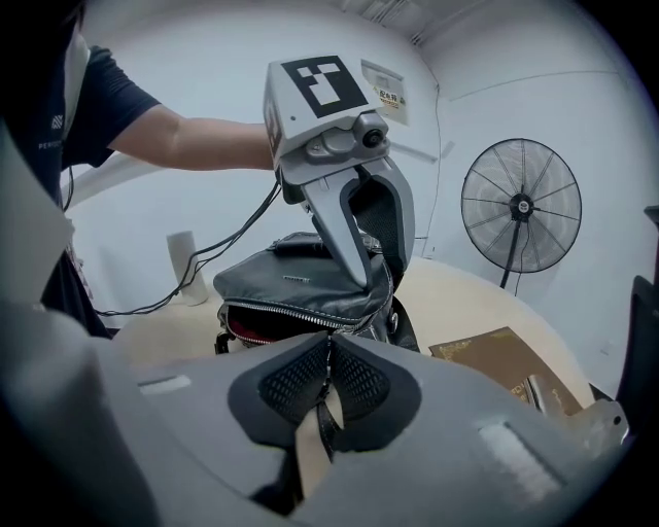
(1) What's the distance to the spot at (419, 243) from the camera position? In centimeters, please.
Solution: 133.9 centimeters
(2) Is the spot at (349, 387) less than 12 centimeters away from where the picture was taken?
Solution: yes
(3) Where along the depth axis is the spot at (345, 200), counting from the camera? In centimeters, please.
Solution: 12.2 centimeters
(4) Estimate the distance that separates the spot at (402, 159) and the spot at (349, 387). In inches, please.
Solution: 57.2 inches
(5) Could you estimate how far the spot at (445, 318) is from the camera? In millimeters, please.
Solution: 255 millimeters
